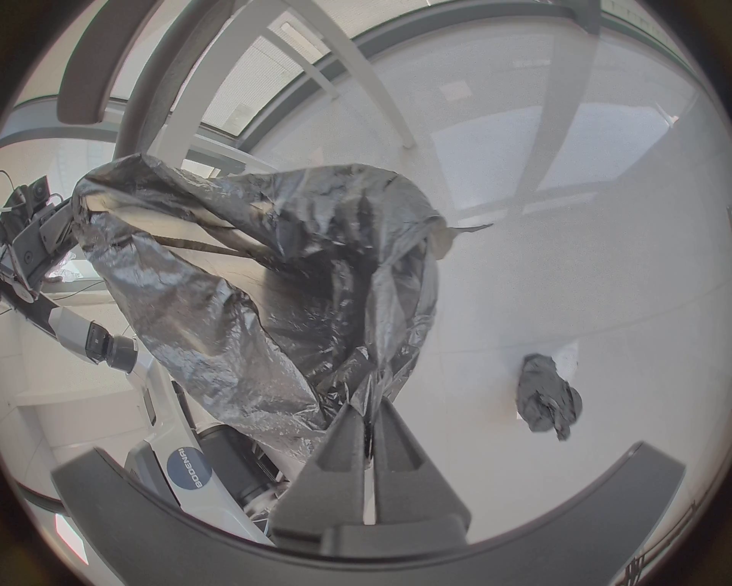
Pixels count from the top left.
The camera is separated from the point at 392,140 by 38.2 cm.
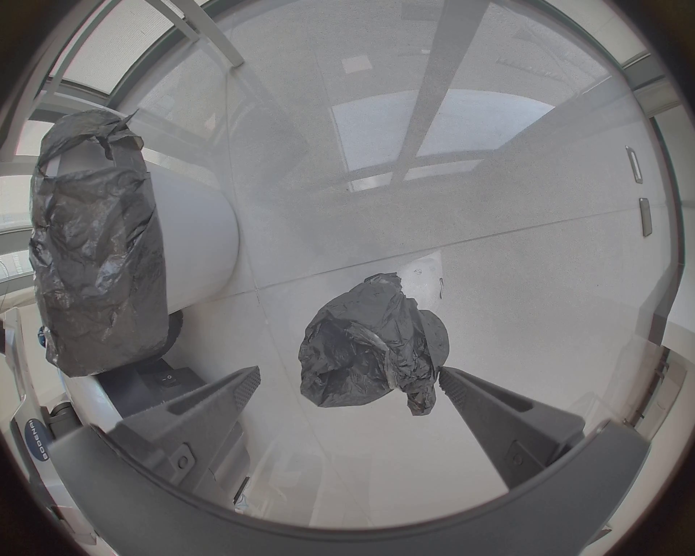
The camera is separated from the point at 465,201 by 20.8 cm.
